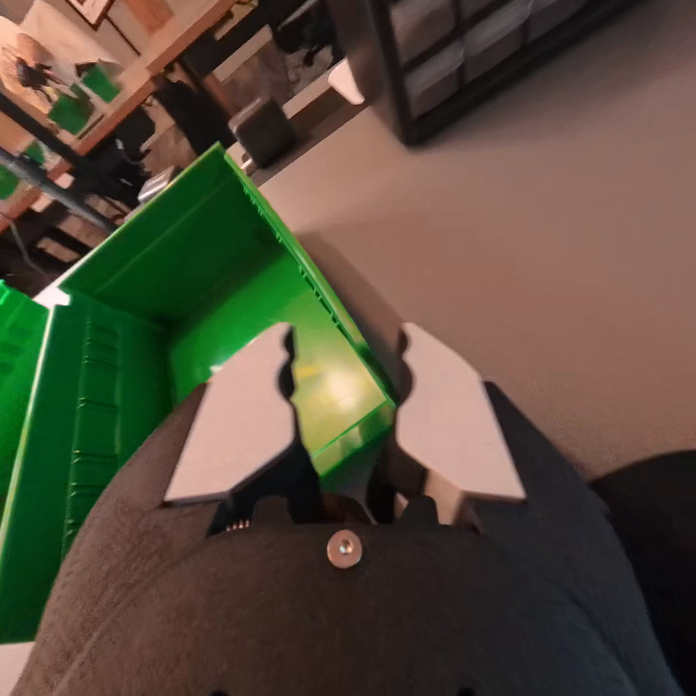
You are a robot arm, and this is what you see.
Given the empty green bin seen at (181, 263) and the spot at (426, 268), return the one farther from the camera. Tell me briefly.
Probably the empty green bin seen at (181, 263).
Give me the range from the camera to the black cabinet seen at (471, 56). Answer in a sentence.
I'd estimate 26.3 centimetres.
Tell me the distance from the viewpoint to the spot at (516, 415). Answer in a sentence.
The camera is 7.9 centimetres from the spot at (516, 415).
